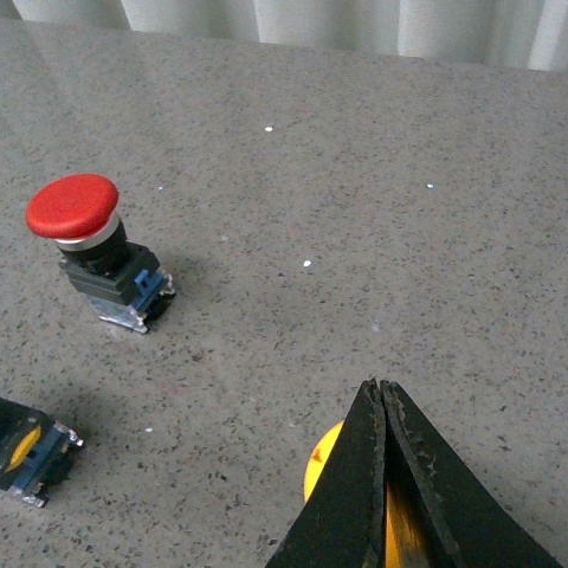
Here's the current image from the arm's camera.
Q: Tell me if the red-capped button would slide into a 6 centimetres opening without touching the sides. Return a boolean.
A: true
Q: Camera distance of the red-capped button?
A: around 19.4 centimetres
